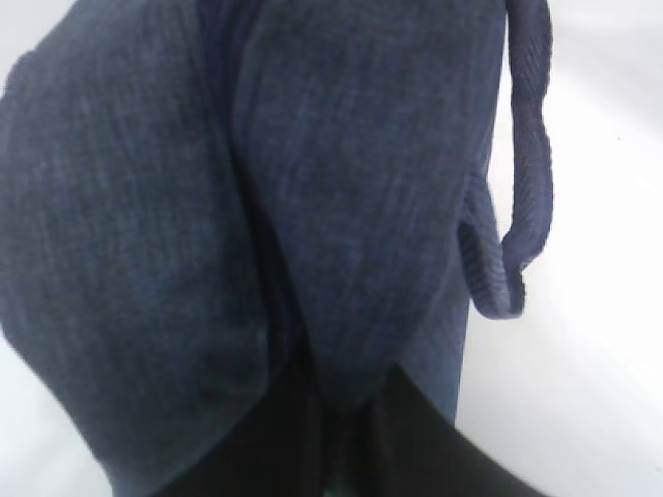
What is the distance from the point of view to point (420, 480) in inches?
2.50

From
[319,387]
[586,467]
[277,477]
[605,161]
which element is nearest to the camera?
[277,477]

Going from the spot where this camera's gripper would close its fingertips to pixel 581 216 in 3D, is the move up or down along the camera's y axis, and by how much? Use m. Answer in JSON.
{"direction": "up", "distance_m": 0.045}

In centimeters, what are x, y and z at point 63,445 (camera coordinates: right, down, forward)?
(-13.4, 10.7, 25.7)

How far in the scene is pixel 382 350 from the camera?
9.2cm

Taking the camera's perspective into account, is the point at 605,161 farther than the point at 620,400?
Yes

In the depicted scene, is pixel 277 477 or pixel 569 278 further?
pixel 569 278

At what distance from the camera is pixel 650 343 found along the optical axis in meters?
0.27

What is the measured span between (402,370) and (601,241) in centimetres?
26.8

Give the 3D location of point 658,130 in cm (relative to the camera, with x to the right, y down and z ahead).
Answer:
(23.2, -7.2, 36.6)

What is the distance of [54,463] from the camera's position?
0.825ft

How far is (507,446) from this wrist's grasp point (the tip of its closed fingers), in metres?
0.16

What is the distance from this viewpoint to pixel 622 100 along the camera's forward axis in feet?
1.26

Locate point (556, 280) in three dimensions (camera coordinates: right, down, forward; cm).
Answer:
(13.2, 2.8, 30.0)

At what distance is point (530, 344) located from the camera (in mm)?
276

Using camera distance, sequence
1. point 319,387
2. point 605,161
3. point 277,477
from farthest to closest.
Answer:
point 605,161 > point 319,387 > point 277,477

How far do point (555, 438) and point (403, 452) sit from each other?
21.2 cm

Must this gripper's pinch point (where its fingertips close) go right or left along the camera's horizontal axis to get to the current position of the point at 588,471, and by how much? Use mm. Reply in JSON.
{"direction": "right", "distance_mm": 115}

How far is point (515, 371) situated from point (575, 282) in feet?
0.23

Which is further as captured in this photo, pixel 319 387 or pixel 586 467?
pixel 586 467

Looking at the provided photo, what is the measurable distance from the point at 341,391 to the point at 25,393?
254mm

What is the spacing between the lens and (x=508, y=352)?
27.4 cm

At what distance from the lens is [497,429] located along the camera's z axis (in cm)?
25.0

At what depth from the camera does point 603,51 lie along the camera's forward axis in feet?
1.37

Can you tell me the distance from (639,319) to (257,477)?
0.28m

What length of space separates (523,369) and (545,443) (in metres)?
0.04

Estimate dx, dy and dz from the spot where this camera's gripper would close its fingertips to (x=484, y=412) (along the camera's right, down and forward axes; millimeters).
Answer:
(73, 55, 135)
